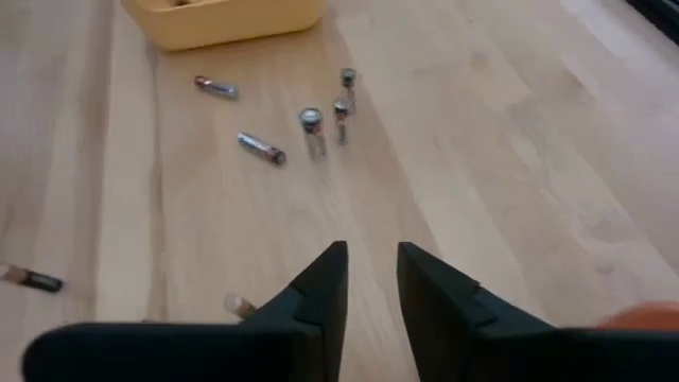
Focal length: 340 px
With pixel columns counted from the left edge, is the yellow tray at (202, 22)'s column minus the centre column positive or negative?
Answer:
negative
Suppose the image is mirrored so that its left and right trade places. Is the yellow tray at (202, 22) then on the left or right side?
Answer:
right
